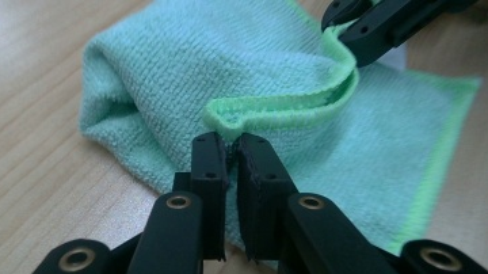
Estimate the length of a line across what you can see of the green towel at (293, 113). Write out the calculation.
True size ≈ 16.7 cm
Endpoints: (84, 60), (452, 154)
Size in pixels = √((452 − 84)² + (154 − 60)²) = 380 px
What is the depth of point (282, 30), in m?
0.145
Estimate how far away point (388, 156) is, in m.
0.124
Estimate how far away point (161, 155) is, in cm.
11.0
